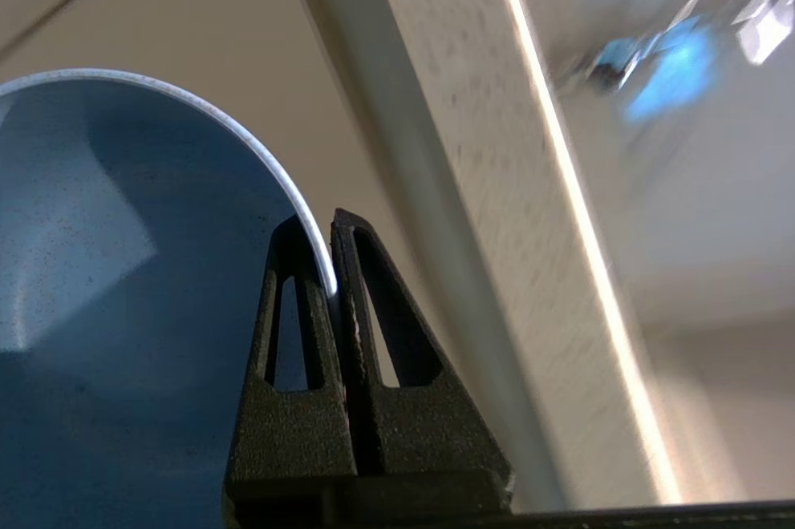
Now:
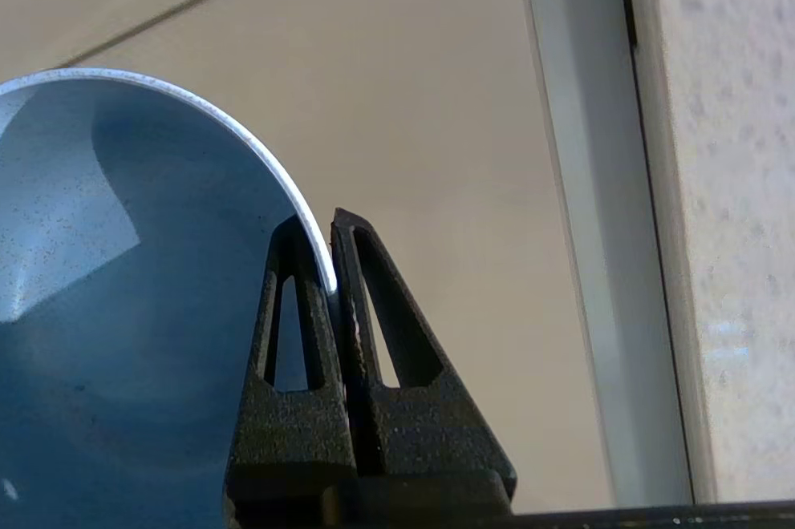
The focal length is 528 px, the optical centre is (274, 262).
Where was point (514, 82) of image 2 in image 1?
[298, 55]
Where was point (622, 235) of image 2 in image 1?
[414, 178]
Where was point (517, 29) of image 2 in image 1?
[287, 8]
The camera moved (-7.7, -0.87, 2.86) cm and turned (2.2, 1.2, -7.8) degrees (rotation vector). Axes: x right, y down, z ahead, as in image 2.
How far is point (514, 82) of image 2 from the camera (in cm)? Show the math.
Same point in image 1: (298, 55)
Lens distortion: small
Corrected for the turn = (298, 55) rotated by (-2.2, -1.2, 7.8) degrees = (313, 83)
Shift in x = 313 - 514 = -201 px
Pixels from centre = 313 - 274 = 39 px
Depth = (focal length * move right - pixels from centre * move ahead) / shift = (528 * (-7.7) - 39 * 2.86) / (-201) = (-4065.6 - 111.54) / (-201) = -4177.14 / (-201) = 20.8 cm
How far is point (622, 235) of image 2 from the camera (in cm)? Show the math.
Same point in image 1: (414, 178)
Lens distortion: too large to triangulate
Depth by eye ~ 20.4 cm
